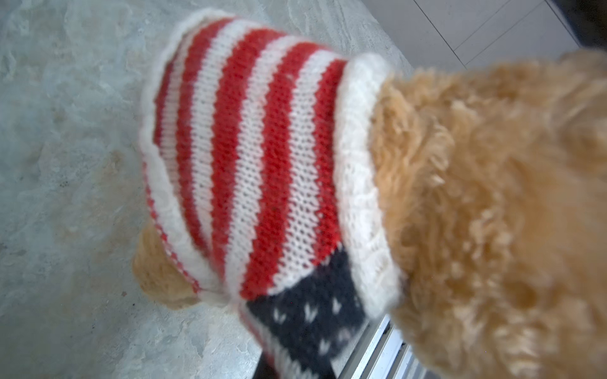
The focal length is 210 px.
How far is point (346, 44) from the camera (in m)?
0.40
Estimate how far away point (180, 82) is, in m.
0.07
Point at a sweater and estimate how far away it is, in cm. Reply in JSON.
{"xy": [258, 104], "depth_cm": 6.2}
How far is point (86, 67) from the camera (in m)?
0.23
